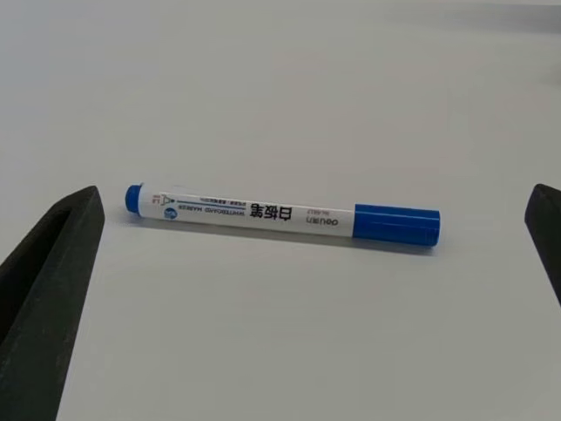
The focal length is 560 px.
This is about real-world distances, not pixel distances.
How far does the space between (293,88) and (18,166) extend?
178mm

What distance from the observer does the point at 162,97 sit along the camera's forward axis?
1.208 ft

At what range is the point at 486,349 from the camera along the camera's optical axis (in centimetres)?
21.5

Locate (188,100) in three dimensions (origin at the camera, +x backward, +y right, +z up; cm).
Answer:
(-36.6, -6.0, 7.1)

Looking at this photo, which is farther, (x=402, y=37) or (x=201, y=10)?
(x=201, y=10)

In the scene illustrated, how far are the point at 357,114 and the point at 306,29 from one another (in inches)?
5.43

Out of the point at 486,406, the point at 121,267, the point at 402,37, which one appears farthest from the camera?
the point at 402,37

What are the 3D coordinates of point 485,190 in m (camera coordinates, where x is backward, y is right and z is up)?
(-0.294, 0.107, 0.010)

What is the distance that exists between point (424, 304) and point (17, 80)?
31.3 centimetres

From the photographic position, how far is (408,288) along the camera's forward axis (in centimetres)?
23.9

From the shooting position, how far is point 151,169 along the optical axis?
1.006 ft

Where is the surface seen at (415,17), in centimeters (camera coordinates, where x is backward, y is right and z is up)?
(-47.9, 11.3, 16.2)

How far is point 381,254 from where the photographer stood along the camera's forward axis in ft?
0.84

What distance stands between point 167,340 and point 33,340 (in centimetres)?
14.0

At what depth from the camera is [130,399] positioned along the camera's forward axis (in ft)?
0.65

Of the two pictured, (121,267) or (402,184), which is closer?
(121,267)

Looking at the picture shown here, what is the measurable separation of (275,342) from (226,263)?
4.9 centimetres

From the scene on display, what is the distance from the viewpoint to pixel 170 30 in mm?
456

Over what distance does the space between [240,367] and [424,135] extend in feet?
0.62

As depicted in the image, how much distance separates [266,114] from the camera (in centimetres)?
35.3

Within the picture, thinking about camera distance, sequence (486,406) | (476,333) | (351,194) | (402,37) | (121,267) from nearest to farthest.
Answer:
(486,406) < (476,333) < (121,267) < (351,194) < (402,37)

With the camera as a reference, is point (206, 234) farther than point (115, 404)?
Yes

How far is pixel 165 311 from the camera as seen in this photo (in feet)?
0.75
